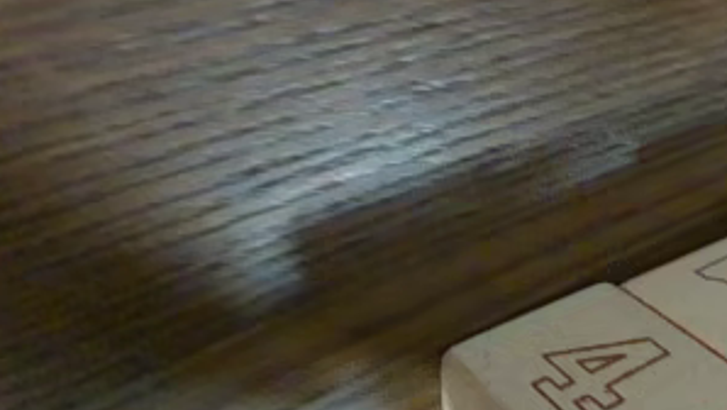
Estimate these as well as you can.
Between the spot at (398, 1) and the spot at (552, 338), the one closer to the camera is the spot at (398, 1).
Between the spot at (713, 111) and the spot at (352, 154), the one closer to the camera is the spot at (352, 154).
From the viewpoint of this photo, the spot at (269, 272) is 8.3 cm away.
